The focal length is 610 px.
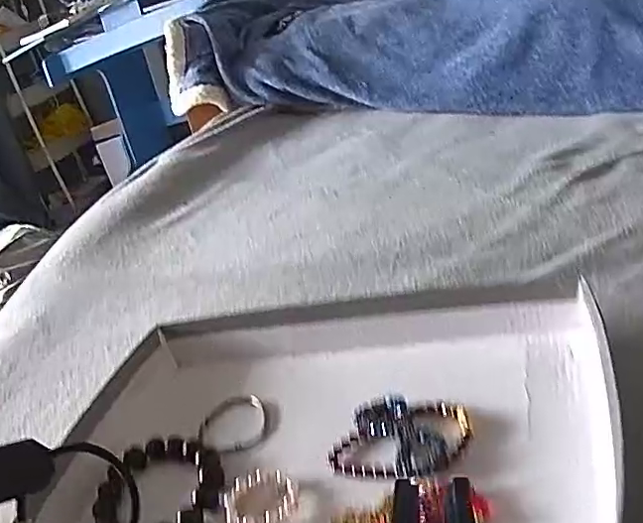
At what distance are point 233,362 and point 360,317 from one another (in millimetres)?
101

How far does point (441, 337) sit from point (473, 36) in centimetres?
67.4

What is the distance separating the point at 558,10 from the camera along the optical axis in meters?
0.797

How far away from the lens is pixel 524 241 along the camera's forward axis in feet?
1.509

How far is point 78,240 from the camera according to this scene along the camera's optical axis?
723 millimetres

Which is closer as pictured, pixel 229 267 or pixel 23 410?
pixel 23 410

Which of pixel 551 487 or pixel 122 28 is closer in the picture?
pixel 551 487

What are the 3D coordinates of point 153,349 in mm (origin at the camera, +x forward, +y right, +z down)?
(418, -120, 59)

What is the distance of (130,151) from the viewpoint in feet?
6.373

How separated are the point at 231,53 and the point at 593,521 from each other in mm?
1003

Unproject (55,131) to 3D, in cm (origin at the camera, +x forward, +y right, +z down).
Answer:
(212.3, -101.1, -51.0)

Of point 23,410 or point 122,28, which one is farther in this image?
point 122,28

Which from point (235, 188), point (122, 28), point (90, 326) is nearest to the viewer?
point (90, 326)

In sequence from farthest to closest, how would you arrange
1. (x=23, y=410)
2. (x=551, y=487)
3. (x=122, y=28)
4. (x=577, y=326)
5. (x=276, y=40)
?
(x=122, y=28)
(x=276, y=40)
(x=23, y=410)
(x=577, y=326)
(x=551, y=487)

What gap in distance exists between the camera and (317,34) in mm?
1003

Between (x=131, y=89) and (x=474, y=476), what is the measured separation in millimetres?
1953

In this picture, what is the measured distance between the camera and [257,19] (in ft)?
3.661

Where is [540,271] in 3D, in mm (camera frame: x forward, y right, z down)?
(419, 156, 5)

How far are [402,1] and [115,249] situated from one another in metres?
0.630

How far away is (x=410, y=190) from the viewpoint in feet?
2.007

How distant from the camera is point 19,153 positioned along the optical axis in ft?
6.628

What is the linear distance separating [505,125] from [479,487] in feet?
2.012

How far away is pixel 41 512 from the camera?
0.294 m
